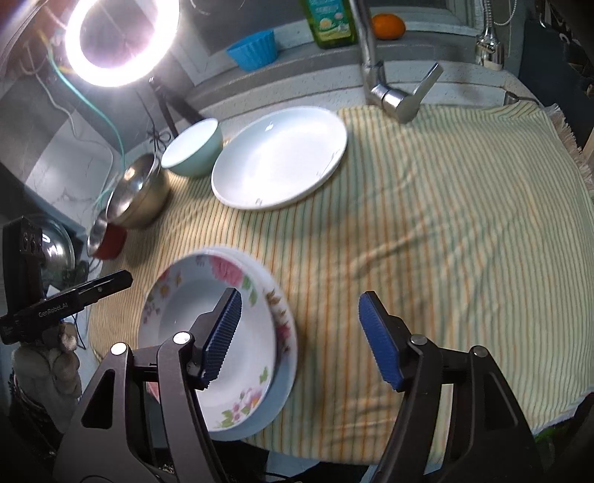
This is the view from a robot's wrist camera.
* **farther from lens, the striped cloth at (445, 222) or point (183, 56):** Point (183, 56)
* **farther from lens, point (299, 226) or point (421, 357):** Point (299, 226)
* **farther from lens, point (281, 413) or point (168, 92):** Point (168, 92)
